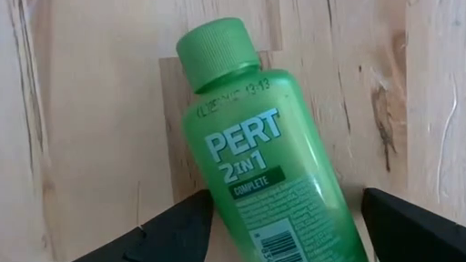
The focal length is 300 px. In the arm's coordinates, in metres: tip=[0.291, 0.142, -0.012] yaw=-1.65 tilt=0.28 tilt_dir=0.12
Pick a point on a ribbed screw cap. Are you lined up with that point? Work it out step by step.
Ribbed screw cap: pixel (217, 54)
Going straight down, the gripper lands at: (293, 199)
Offset right in the image ~ -0.023 m
Offset up in the image ~ 0.046 m
Image right, in the arm's axes = (cos(yaw), sin(yaw)) = (cos(-1.65), sin(-1.65)) = (-0.079, -0.997)
Image up, in the arm's axes = (-sin(yaw), cos(yaw)) = (0.997, -0.079)
Move = offset right * image right + offset up * image up = -0.023 * (-0.079, -0.997) + 0.046 * (0.997, -0.079) = (0.048, 0.019) m
New position = tip + move = (0.291, 0.142) + (0.048, 0.019) = (0.339, 0.161) m
Distance to move = sqrt(0.048**2 + 0.019**2) = 0.052 m
Lined up (within 0.02 m)? 0.052 >= 0.02, so no
